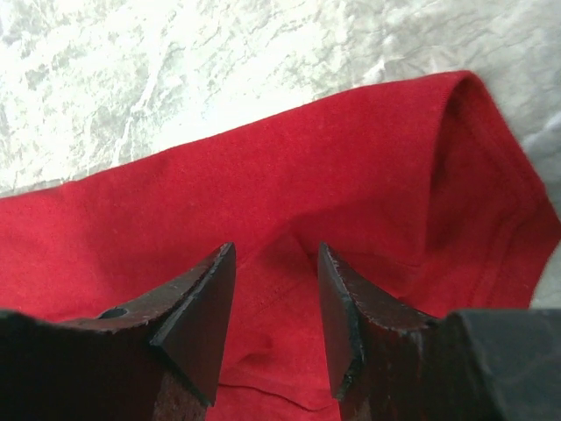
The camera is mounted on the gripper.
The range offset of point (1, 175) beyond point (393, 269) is 8.5 cm.
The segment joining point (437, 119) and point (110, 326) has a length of 12.7 cm.
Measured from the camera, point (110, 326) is 6.1 cm away.
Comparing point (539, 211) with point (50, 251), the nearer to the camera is point (539, 211).
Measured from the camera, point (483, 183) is 14.8 cm away.
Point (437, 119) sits 13.2 cm from the camera.
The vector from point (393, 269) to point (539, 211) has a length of 6.6 cm.
